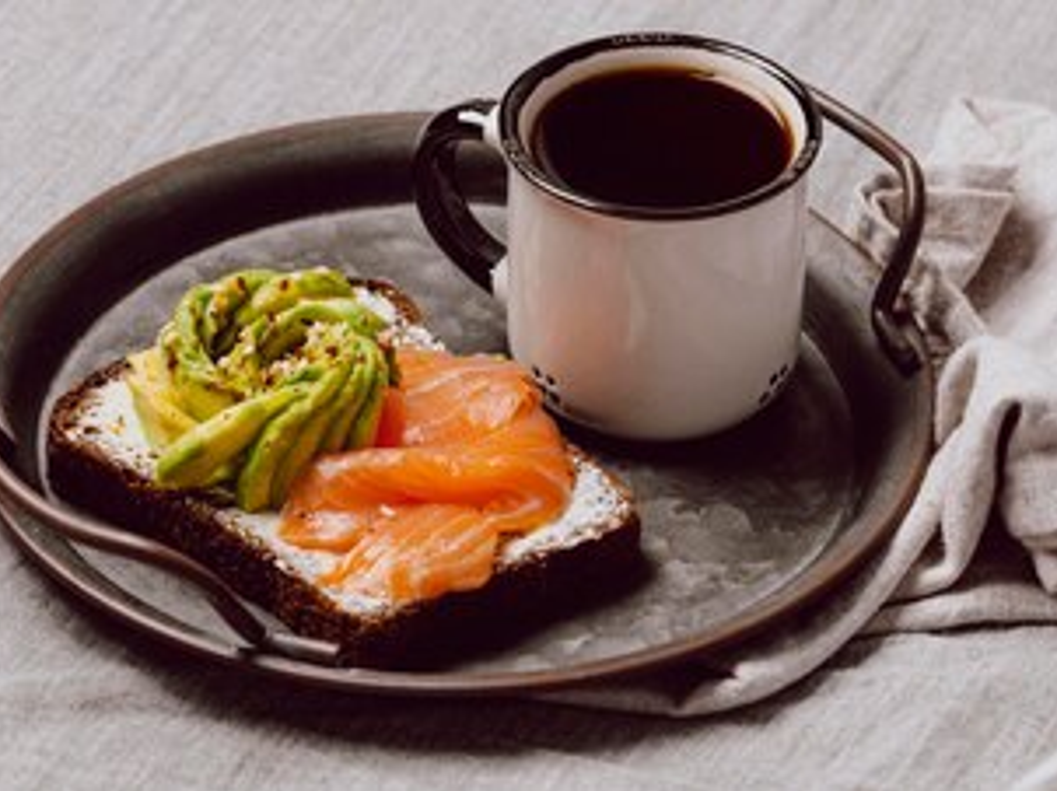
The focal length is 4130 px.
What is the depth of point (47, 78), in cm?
125.9
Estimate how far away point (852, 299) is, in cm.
115.3
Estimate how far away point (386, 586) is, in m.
1.021
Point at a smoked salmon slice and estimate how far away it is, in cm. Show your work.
Position in the image: (435, 481)
Edge pixels: (320, 579), (540, 400)
Size in pixels = √((540 - 320)² + (579 - 400)²) = 284 px
Real size ≈ 7.2 cm
Distance = focal length × real size / size in pixels = 4130 × 7.2 / 284 = 104.7 cm
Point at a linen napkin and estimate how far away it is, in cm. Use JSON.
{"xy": [1051, 414], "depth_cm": 105.5}
